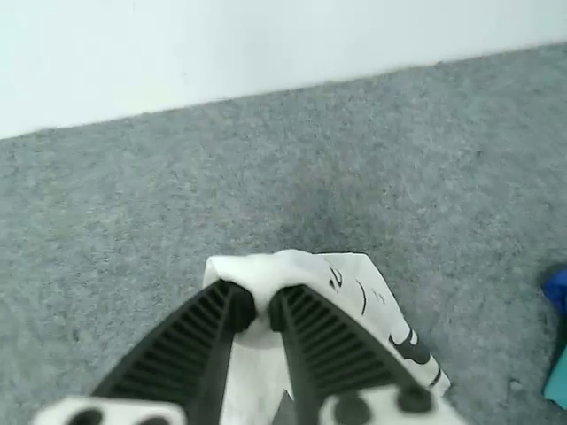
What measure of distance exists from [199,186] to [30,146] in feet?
0.601

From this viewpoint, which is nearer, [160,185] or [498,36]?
[160,185]

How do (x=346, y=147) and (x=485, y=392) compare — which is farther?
(x=346, y=147)

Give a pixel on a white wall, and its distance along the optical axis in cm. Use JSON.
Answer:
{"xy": [178, 44], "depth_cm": 38.4}

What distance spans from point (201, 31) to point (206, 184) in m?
0.145

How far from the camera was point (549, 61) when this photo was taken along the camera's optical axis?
509 millimetres

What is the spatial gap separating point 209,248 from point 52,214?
155mm

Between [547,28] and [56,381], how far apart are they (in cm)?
65.4

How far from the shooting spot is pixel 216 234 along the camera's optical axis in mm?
385

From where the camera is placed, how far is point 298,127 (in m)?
0.446

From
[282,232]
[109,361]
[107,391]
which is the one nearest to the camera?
[107,391]

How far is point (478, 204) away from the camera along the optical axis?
0.413 metres

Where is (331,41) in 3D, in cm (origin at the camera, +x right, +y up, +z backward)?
(5.3, 18.6, -43.0)

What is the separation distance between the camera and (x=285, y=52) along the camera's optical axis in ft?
1.401

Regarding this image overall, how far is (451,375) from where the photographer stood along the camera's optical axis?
1.115ft

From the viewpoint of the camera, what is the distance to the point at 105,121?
0.437m

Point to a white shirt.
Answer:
(353, 297)

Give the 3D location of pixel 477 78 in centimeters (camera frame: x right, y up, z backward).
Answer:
(23.7, 16.6, -49.0)

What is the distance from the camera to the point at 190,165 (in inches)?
16.44
